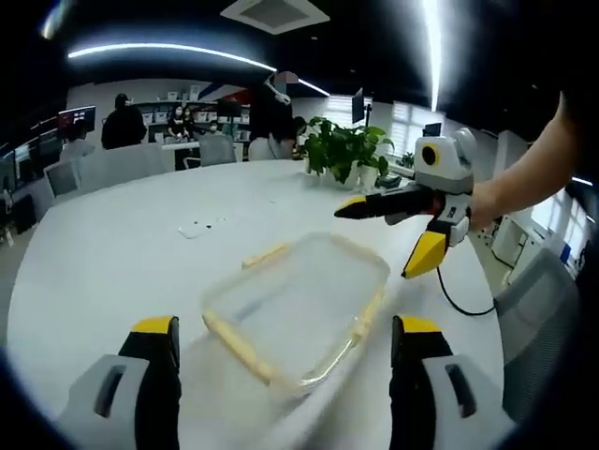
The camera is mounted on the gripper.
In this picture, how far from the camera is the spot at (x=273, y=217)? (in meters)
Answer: The depth is 0.441 meters.
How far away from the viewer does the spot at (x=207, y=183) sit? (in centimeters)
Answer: It's roughly 63.8 centimeters from the lens.
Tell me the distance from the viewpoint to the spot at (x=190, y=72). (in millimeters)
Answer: Depth: 3282 millimeters.
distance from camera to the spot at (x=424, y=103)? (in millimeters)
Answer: The spot at (x=424, y=103) sits about 3590 millimeters away.
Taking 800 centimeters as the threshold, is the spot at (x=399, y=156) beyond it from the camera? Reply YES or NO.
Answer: NO.
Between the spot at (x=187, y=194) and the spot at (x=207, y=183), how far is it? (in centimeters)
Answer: 13.1 centimeters or so.
